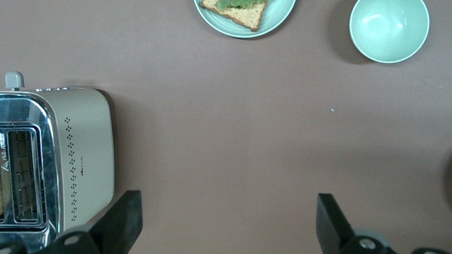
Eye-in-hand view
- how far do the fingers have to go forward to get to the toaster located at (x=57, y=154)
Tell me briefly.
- Roughly 26.7 cm.
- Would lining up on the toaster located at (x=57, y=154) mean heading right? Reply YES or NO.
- NO
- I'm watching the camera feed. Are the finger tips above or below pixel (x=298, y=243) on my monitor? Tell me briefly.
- The finger tips appear above pixel (x=298, y=243) in the photo.
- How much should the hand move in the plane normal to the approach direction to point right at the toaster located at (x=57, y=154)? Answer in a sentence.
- The gripper should go 27.2 cm to the left and 4.7 cm down.
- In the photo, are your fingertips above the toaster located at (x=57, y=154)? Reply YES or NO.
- NO.
